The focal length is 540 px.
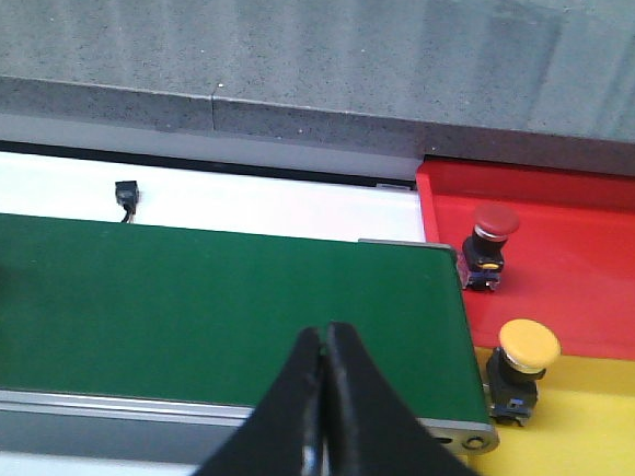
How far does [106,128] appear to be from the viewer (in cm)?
58.1

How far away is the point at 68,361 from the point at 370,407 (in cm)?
29.5

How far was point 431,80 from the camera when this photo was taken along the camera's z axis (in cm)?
60.4

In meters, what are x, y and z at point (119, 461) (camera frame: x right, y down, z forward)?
(-0.126, 0.142, 0.353)

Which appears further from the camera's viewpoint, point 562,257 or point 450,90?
point 450,90

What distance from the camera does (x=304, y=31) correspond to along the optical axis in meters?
0.69

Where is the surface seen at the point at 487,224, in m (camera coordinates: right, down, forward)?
(0.140, -0.011, 0.443)

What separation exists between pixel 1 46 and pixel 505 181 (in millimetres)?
558

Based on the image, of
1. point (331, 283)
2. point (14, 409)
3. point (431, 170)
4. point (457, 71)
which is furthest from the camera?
point (457, 71)

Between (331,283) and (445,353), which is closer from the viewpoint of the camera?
(445,353)

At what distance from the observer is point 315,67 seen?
60.7 cm

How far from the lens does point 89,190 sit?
567 mm

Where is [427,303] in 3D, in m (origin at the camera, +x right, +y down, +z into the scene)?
(0.078, 0.046, 0.381)

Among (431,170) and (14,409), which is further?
(431,170)

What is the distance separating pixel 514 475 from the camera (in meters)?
0.36

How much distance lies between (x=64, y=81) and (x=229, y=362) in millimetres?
360

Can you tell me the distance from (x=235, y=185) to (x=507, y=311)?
304 mm

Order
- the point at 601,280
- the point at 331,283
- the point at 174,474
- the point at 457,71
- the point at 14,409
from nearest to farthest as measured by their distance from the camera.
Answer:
the point at 14,409 → the point at 174,474 → the point at 331,283 → the point at 601,280 → the point at 457,71

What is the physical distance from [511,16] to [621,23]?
177 millimetres

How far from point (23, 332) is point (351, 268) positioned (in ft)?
0.72

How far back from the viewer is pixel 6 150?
24.00 inches

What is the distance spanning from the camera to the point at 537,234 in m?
0.55

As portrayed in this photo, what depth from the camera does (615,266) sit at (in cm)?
52.4
